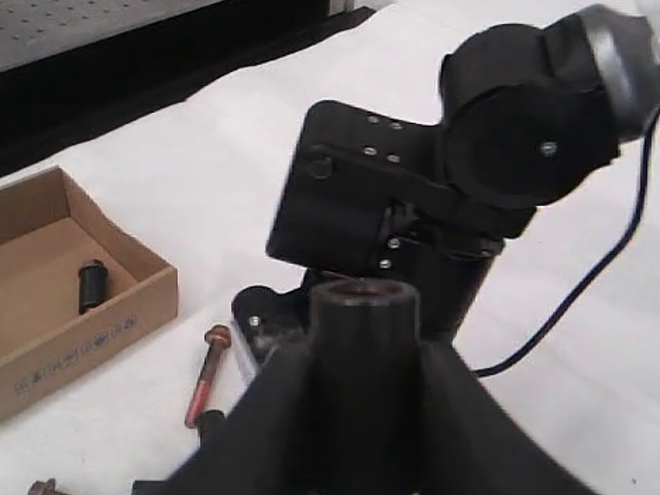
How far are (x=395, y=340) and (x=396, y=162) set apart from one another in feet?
0.632

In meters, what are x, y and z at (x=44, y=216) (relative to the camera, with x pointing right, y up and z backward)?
(-0.223, 0.025, -0.557)

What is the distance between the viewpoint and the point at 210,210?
0.601 meters

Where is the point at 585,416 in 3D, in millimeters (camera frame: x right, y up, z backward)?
(178, -117, -487)

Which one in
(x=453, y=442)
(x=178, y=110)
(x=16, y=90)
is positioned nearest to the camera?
(x=453, y=442)

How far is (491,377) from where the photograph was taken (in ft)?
1.647

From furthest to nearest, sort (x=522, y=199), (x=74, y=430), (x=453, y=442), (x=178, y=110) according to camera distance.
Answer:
1. (x=178, y=110)
2. (x=74, y=430)
3. (x=522, y=199)
4. (x=453, y=442)

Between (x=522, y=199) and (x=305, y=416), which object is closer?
(x=305, y=416)

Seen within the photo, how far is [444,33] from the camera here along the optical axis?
2.847ft

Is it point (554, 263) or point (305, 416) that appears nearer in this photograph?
point (305, 416)

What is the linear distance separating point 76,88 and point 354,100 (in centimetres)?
27.7

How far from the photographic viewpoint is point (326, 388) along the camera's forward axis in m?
0.109

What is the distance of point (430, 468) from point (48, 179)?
505 millimetres

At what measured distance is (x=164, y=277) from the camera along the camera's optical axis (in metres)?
0.470

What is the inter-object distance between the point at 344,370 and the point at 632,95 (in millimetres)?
208

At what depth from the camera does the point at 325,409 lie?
110 mm

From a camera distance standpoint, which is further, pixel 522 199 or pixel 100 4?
pixel 100 4

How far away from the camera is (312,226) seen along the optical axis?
0.994ft

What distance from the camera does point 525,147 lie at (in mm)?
276

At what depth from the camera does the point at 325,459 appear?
0.111m

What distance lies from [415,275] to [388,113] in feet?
1.469

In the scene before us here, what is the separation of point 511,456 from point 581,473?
1.366 feet

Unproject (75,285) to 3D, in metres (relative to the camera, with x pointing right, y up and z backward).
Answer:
(-0.186, -0.027, -0.522)
